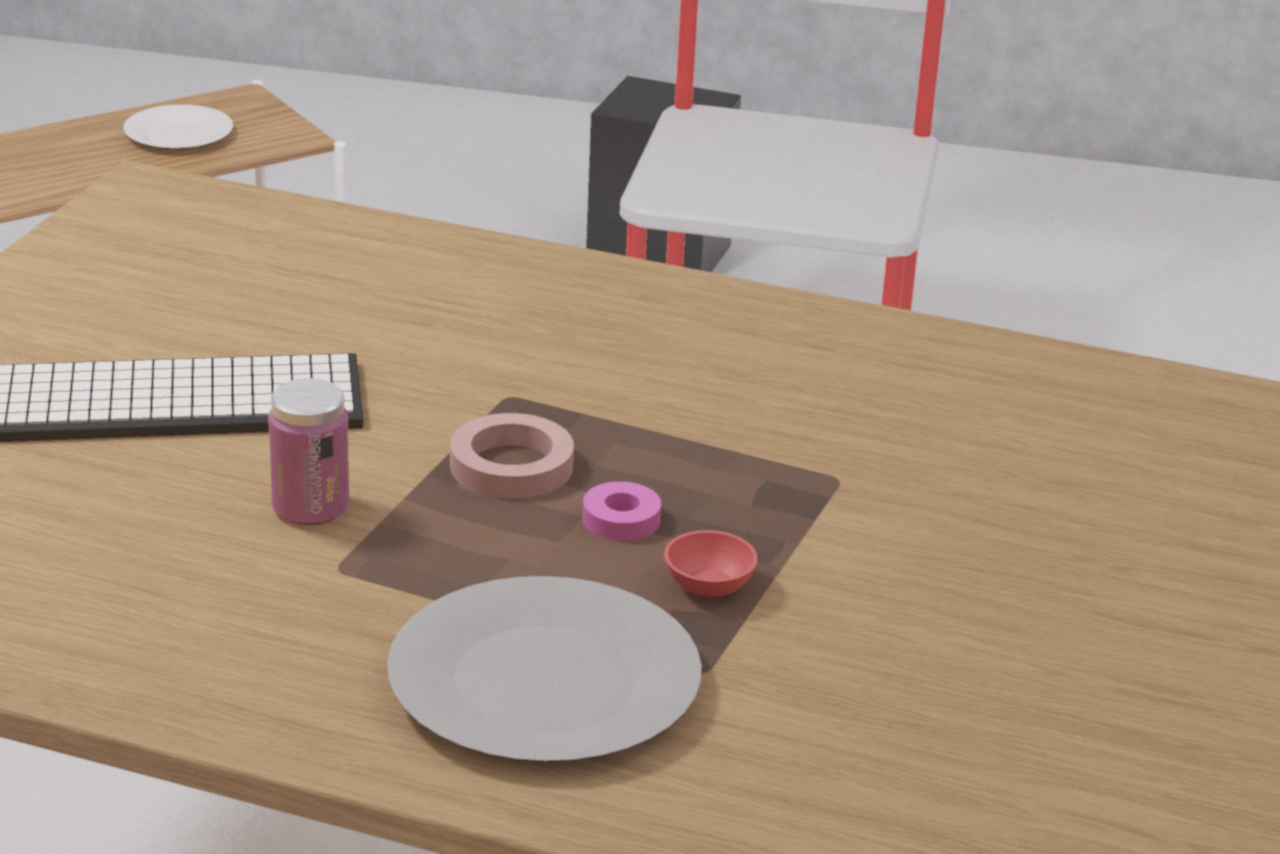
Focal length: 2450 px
Estimate the real-world distance between the jar seen at (309, 451) and the bowl seen at (710, 562). Use feet.
Answer: 1.2
Depth estimate for the jar seen at (309, 451), please. Use feet.
Answer: 7.0
What is the distance between the surface at (497, 689) and the surface at (412, 769), measured point to point? Use feet.
Answer: 0.4
Is the surface at (845, 132) more than 6 feet from where the picture was taken? Reply YES or NO.
Answer: YES.
What is the distance between the surface at (845, 132) and the surface at (675, 437), measured point to point? Use feet.
Answer: 5.2
So how far away from us is the bowl seen at (710, 562) in this picture? Use feet.
Answer: 7.0
